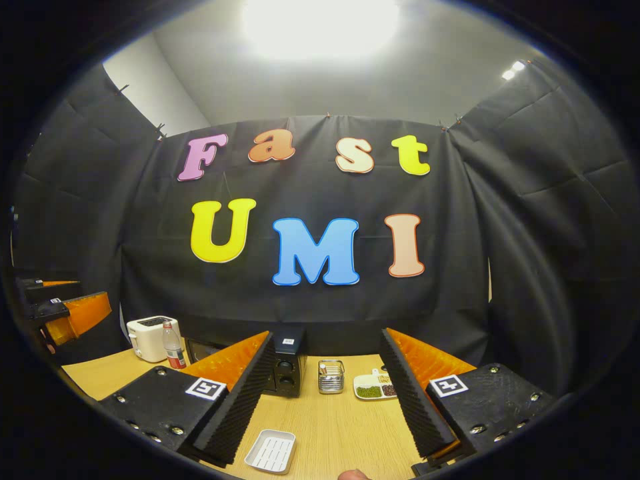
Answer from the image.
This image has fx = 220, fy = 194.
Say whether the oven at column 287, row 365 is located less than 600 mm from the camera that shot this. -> yes
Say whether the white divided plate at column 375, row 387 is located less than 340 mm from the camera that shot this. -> no
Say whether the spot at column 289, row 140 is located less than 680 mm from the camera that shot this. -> no
